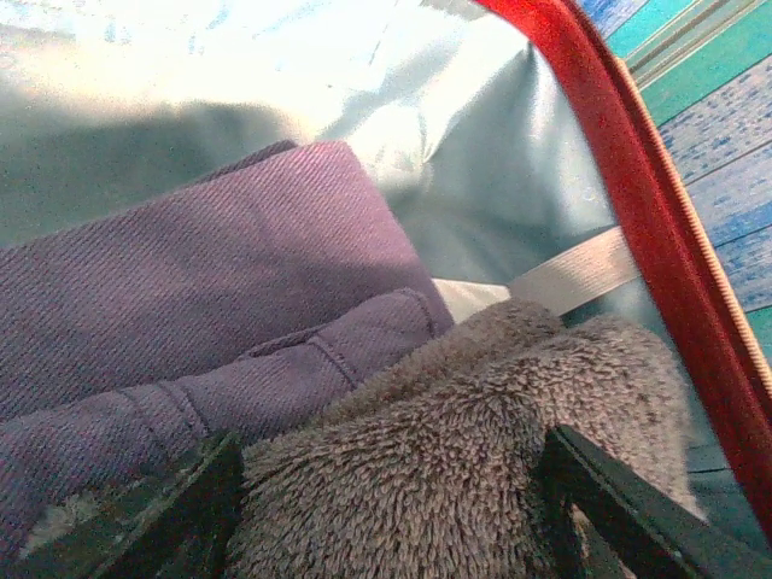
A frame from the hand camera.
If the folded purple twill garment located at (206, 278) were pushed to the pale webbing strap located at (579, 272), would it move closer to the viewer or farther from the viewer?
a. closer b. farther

b.

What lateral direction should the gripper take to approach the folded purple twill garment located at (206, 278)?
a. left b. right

a.

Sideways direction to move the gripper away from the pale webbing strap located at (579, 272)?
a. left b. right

a.

